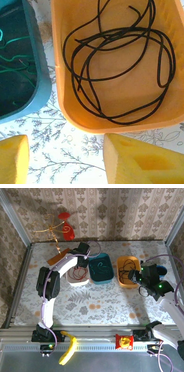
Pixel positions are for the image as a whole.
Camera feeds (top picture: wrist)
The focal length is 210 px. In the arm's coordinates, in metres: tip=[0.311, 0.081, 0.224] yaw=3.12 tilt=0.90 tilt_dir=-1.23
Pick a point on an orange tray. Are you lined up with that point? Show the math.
Orange tray: at (183, 71)
Spot straight below the gripper: (129, 145)
Error right in the picture ≈ 0.079 m
Error up in the picture ≈ 0.085 m
Picture right, in the arm's axes = (cos(yaw), sin(yaw)) = (cos(3.12), sin(3.12)) = (-1.000, 0.022)
Picture up, in the arm's axes = (-sin(yaw), cos(yaw)) = (-0.022, -1.000)
Move = error right · picture right + error up · picture up = 0.079 · (-1.000, 0.022) + 0.085 · (-0.022, -1.000) = (-0.081, -0.083) m
Goal = tip + move = (0.311, 0.081) + (-0.081, -0.083) = (0.230, -0.002) m
Length of the move = √((-0.081)² + (-0.083)²) = 0.116 m
Lined up (within 0.02 m)? 0.116 ≥ 0.02, so no
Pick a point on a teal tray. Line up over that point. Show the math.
Teal tray: at (46, 76)
Spot straight below the gripper: (129, 145)
Error right in the picture ≈ -0.104 m
Error up in the picture ≈ 0.099 m
Picture right, in the arm's axes = (cos(yaw), sin(yaw)) = (cos(3.12), sin(3.12)) = (-1.000, 0.022)
Picture up, in the arm's axes = (-sin(yaw), cos(yaw)) = (-0.022, -1.000)
Move = error right · picture right + error up · picture up = -0.104 · (-1.000, 0.022) + 0.099 · (-0.022, -1.000) = (0.102, -0.101) m
Goal = tip + move = (0.311, 0.081) + (0.102, -0.101) = (0.413, -0.020) m
Length of the move = √(0.102² + (-0.101)²) = 0.144 m
Lined up before the move (within 0.02 m)? 0.144 ≥ 0.02, so no
